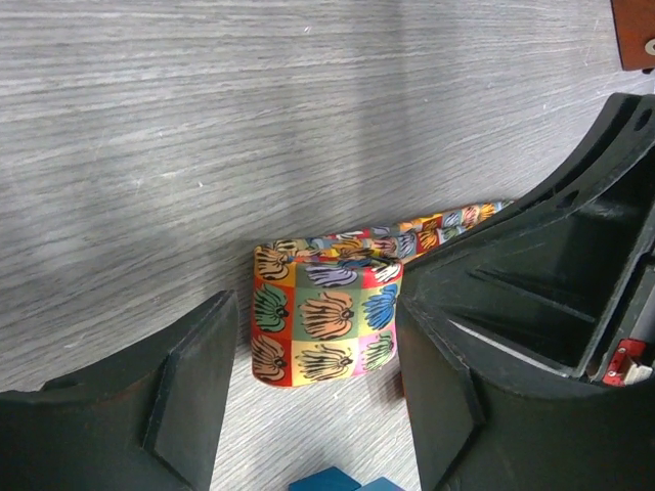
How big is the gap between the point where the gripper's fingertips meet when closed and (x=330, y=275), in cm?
1.0

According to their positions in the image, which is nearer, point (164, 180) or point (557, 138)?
point (164, 180)

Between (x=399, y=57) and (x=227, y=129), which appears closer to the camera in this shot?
(x=227, y=129)

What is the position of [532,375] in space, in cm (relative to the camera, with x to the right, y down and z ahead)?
(3.5, 2.2, 7.6)

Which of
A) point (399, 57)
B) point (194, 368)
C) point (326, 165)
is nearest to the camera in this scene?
point (194, 368)

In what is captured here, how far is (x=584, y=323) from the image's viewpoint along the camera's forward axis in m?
0.164

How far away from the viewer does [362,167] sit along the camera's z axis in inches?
8.32

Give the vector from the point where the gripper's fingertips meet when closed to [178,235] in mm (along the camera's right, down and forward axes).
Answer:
(-46, -22, 2)

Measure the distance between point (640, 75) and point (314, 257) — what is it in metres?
0.571

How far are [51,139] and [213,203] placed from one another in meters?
0.054

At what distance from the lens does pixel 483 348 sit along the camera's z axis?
0.307 ft

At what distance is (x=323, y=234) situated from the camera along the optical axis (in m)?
0.200

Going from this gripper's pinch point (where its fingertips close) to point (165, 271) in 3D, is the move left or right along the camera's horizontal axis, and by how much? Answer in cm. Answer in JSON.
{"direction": "left", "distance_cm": 5.0}

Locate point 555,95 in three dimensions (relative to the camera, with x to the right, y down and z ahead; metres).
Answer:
(0.186, -0.123, 0.362)

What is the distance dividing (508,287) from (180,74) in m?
0.142

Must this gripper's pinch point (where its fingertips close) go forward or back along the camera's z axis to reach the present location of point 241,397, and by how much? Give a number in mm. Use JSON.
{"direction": "forward", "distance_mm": 31}

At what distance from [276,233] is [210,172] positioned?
39 mm

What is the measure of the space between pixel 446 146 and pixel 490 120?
56mm

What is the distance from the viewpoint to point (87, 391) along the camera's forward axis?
66 millimetres

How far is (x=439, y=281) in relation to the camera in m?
0.185

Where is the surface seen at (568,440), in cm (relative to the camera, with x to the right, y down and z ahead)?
(2.8, 2.2, 5.1)

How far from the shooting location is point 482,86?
0.278 m

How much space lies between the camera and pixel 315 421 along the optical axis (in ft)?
0.703

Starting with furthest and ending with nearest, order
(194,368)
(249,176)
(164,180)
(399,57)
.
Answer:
1. (399,57)
2. (249,176)
3. (164,180)
4. (194,368)

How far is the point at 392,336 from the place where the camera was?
170mm

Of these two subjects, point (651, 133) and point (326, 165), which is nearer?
point (651, 133)

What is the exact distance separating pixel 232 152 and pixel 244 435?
0.116 m
